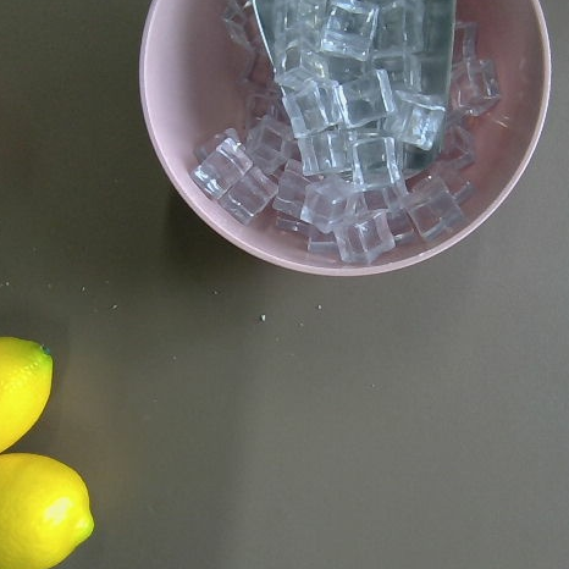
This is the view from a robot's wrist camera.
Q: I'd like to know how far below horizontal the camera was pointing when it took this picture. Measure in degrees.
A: around 86°
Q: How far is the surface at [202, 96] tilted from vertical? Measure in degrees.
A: around 24°
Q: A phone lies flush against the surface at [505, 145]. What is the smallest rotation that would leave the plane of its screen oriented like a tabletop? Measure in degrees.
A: around 79°
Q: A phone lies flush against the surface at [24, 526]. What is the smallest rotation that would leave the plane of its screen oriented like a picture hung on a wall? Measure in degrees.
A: around 71°
